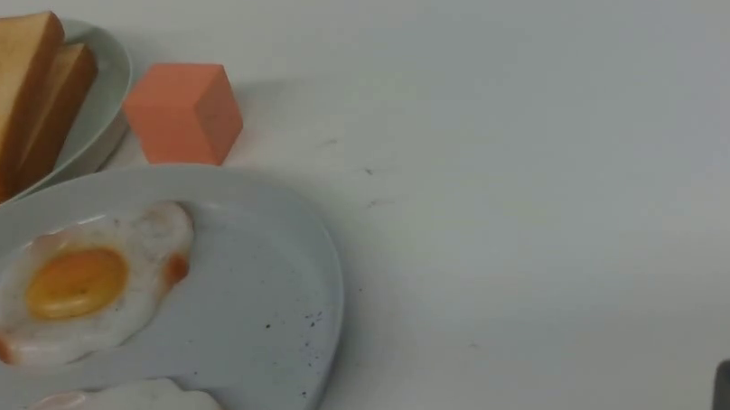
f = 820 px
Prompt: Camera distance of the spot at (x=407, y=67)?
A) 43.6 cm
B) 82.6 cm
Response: A

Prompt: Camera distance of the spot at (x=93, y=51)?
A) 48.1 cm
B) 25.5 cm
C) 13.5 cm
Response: A

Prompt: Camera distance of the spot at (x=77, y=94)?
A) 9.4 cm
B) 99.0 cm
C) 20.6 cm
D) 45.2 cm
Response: D

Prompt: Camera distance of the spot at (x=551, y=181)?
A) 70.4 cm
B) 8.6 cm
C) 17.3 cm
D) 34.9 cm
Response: D

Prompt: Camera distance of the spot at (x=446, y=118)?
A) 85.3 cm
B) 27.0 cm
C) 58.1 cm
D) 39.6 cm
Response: D

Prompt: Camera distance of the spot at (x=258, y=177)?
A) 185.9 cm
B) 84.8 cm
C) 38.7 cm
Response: C

